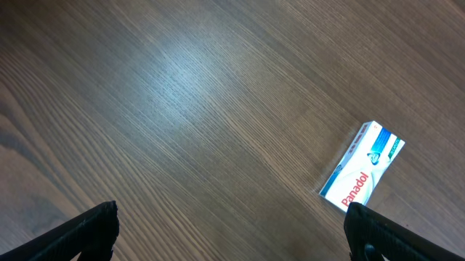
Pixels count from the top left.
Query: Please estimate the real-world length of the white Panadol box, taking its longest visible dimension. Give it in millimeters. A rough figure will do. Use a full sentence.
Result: The longest measurement of the white Panadol box is around 118 millimetres.
